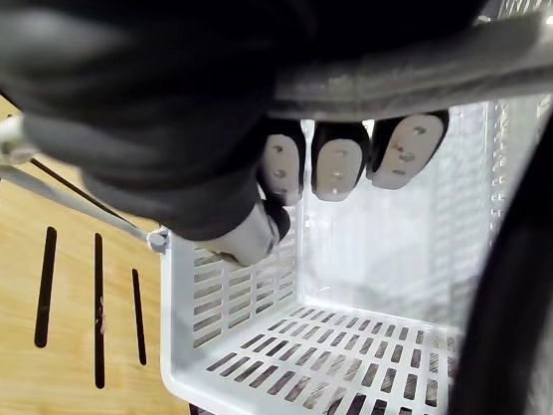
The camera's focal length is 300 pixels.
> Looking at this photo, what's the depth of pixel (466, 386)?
About 74 mm.
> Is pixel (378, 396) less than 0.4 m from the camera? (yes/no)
Yes.
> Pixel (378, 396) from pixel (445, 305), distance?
About 137 mm.
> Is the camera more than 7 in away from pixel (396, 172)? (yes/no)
No.
